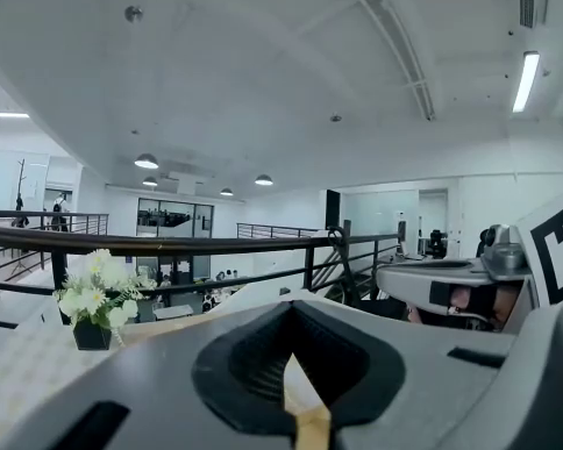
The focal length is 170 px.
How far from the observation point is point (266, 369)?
7.9 centimetres

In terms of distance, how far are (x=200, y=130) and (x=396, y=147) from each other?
14.851 ft

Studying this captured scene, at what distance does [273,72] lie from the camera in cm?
226.9

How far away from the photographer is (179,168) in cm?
541.3

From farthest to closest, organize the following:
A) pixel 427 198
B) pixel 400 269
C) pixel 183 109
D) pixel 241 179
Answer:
pixel 241 179
pixel 427 198
pixel 183 109
pixel 400 269

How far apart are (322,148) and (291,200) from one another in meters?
1.927

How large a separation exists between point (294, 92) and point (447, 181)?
179.50 inches

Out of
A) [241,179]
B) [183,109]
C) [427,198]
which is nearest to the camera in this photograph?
[183,109]

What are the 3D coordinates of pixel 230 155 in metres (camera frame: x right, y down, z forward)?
(-1.537, -2.091, 4.948)

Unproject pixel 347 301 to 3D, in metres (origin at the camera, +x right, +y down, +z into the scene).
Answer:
(0.498, 0.595, 1.244)

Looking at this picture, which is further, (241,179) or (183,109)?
(241,179)

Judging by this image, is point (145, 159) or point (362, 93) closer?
point (362, 93)

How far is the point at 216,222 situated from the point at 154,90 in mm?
4349

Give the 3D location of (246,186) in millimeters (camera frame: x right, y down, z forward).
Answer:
(-1225, -1315, 5877)

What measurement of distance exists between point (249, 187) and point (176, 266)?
449.1 cm

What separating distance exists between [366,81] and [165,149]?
512.3 centimetres

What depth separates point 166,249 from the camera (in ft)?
2.195

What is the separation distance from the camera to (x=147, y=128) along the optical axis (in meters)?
3.187

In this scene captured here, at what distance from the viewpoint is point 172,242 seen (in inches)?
27.20

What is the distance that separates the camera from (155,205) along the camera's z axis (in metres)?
5.473

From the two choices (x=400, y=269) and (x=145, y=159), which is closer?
(x=400, y=269)

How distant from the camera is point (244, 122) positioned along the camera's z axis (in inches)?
139.65

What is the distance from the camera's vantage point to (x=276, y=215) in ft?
18.946
